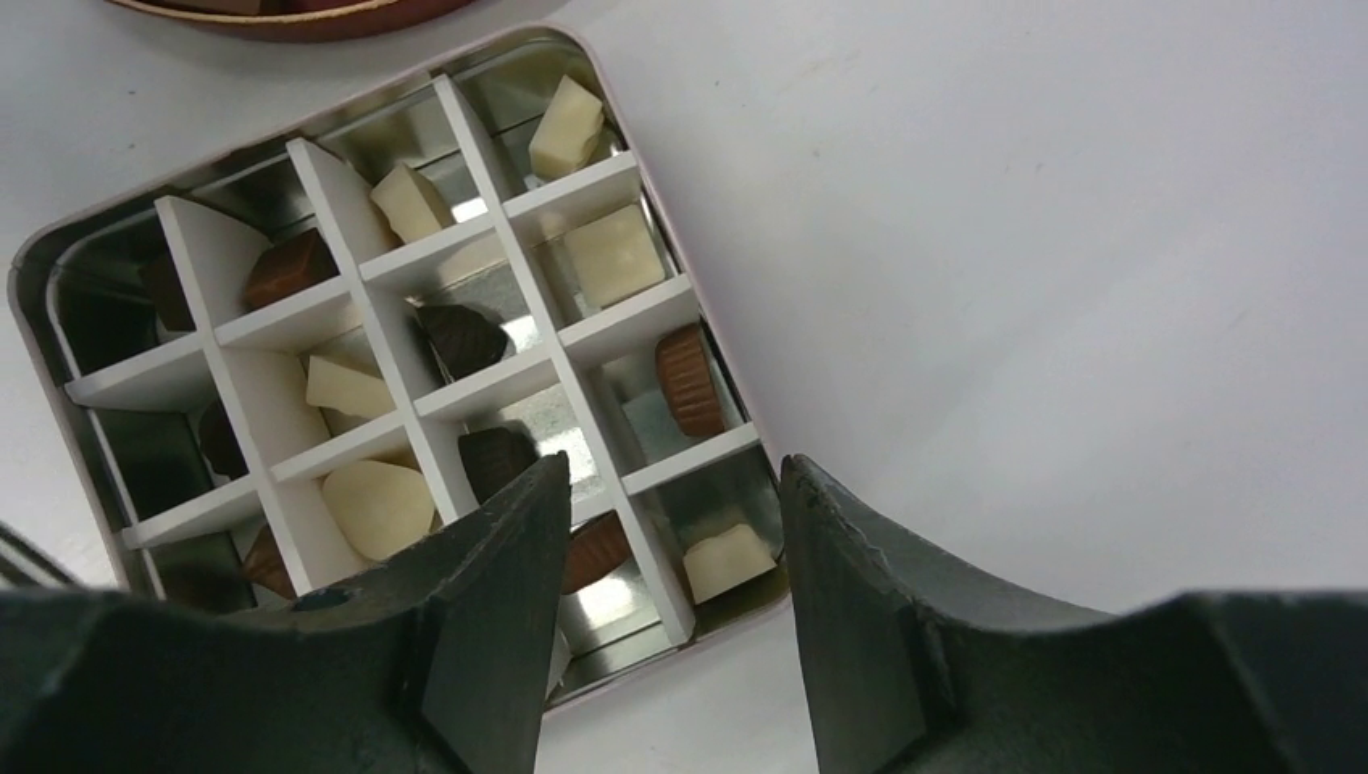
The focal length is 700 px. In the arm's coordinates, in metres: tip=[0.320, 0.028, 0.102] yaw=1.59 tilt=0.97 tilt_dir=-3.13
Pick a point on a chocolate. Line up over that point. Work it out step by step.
Chocolate: pixel (468, 339)
Spot straight below the gripper: (673, 463)
Error right in the image ~ -0.066 m
Error up in the image ~ 0.039 m
Image right, in the arm's axes = (cos(yaw), sin(yaw)) = (cos(1.59), sin(1.59)) = (-0.019, 1.000)
Image up, in the arm's axes = (-sin(yaw), cos(yaw)) = (-1.000, -0.019)
Move = error right * image right + error up * image up = -0.066 * (-0.019, 1.000) + 0.039 * (-1.000, -0.019) = (-0.038, -0.067) m
Goal = tip + move = (0.320, 0.028) + (-0.038, -0.067) = (0.282, -0.039) m
Length of the move = sqrt((-0.038)**2 + (-0.067)**2) = 0.077 m
Lined up already (within 0.02 m)? 0.077 >= 0.02, so no
